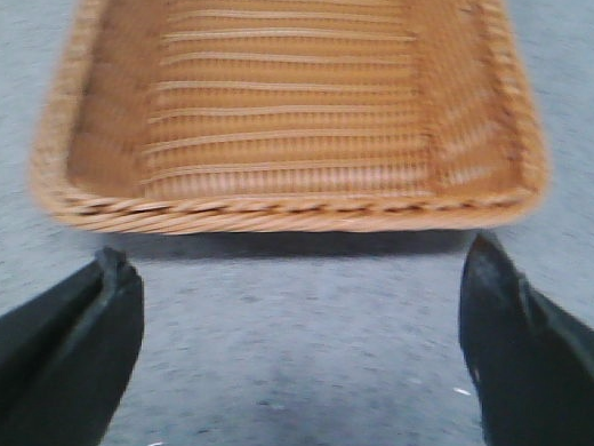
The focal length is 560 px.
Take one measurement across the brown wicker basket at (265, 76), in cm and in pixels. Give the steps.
Actual size: about 24.3 cm
Edges: (57, 77), (524, 77)
Size in the image = 524 - 57 = 467 px
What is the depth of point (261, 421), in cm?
26.2
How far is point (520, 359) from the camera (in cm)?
8.9
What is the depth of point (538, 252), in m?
0.322
